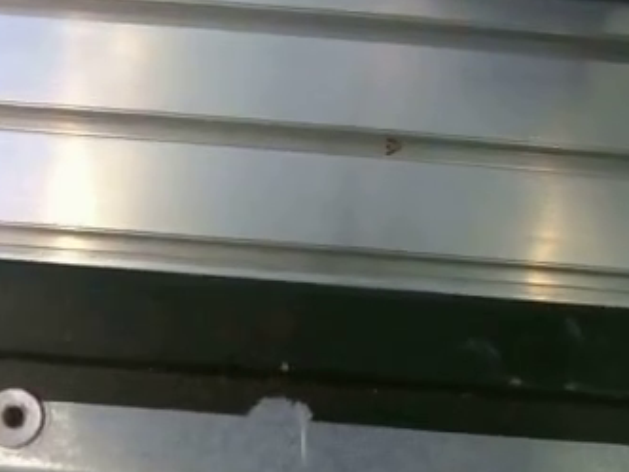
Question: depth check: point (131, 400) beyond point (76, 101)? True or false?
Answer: False.

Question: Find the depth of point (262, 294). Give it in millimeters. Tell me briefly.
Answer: I'd estimate 65 millimeters.

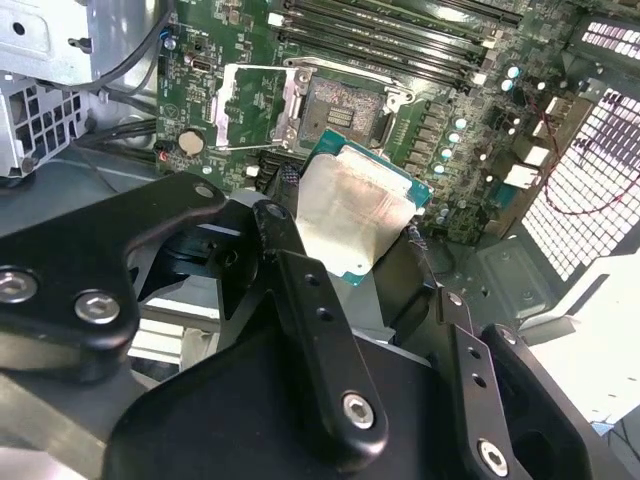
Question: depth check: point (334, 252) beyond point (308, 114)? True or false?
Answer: False.

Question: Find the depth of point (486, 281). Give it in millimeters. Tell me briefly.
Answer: I'd estimate 309 millimeters.

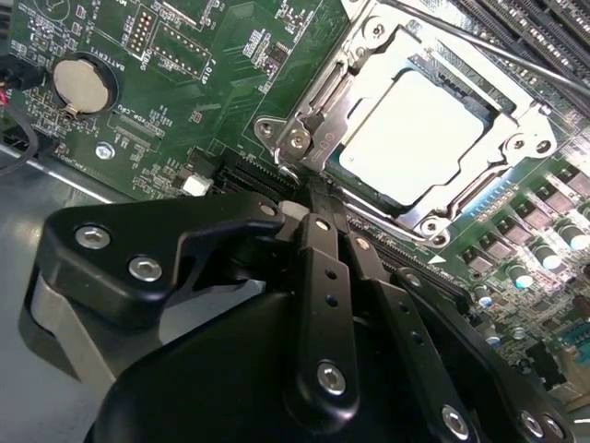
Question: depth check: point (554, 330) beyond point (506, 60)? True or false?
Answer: True.

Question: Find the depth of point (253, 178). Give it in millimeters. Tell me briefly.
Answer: I'd estimate 153 millimeters.

